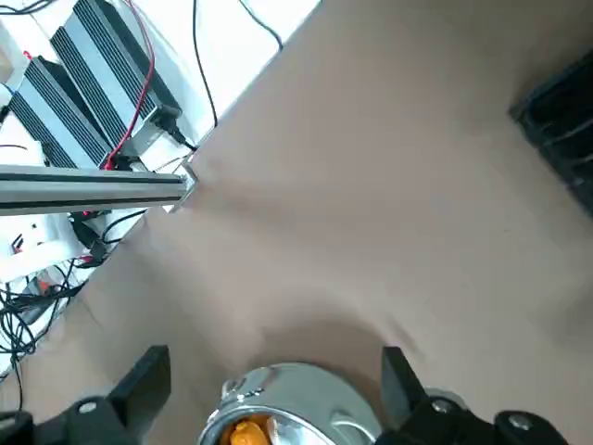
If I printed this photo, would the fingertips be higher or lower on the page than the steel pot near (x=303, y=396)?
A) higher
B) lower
A
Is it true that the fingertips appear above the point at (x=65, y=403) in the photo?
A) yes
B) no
A
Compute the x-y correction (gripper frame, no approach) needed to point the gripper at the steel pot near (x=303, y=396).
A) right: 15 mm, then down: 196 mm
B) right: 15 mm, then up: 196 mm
A
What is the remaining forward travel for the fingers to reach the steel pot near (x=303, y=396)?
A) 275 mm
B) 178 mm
A
